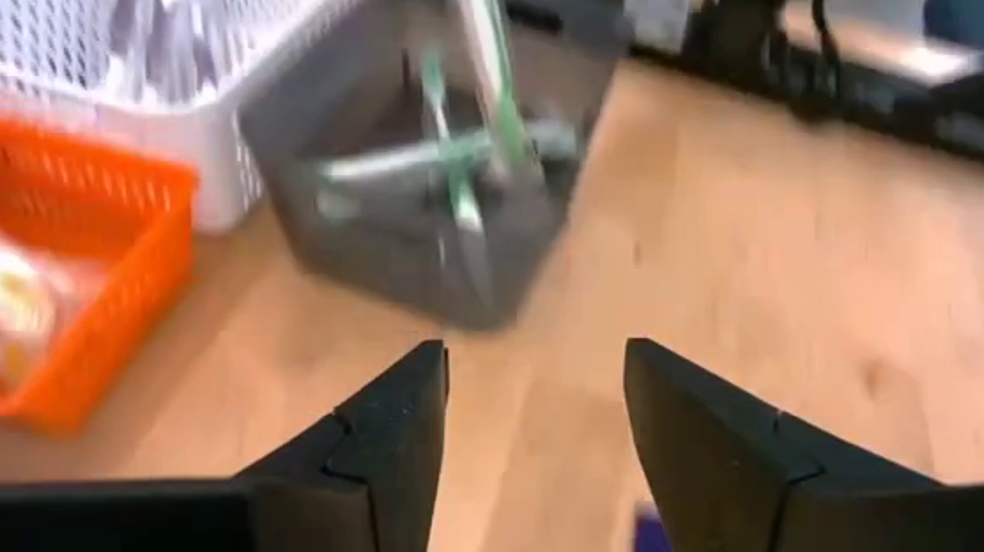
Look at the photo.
The distance from the fingertips to the white basket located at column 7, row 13 is 31.5 cm.
